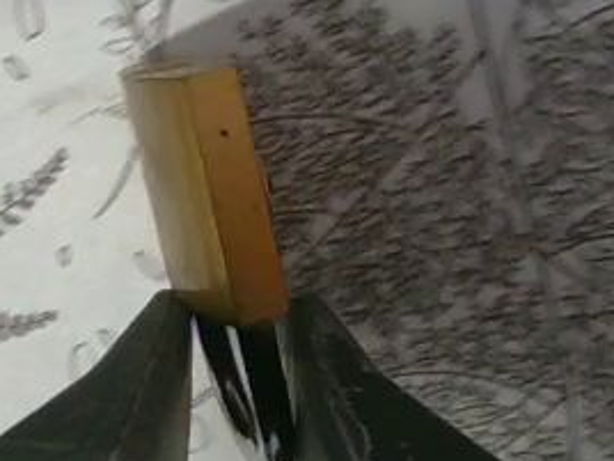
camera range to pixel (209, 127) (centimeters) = 12.8
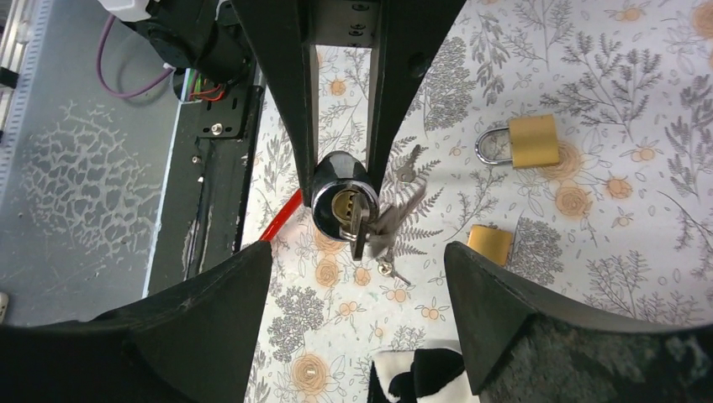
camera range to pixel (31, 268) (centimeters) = 53.7
